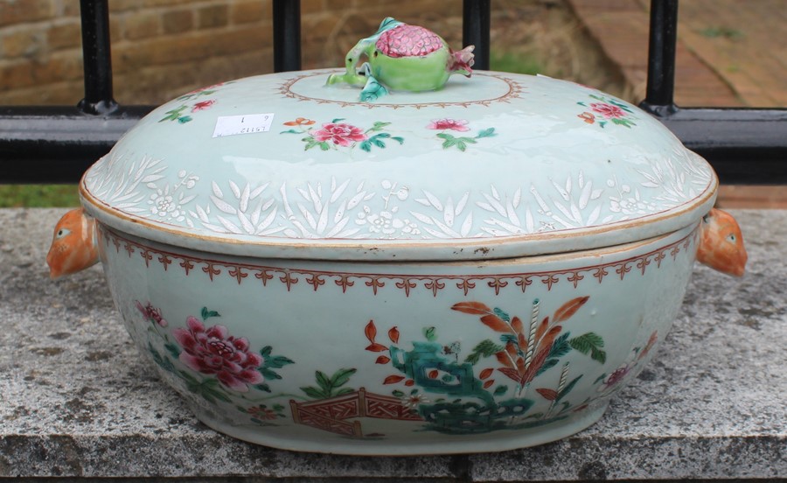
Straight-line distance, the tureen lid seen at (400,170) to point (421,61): 9.5 centimetres.
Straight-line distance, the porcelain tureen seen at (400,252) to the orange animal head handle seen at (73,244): 20.8 centimetres.
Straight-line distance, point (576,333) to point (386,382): 9.4 centimetres.
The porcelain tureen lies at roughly 73.5 centimetres from the camera.
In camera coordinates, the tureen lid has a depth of 75.7 centimetres.
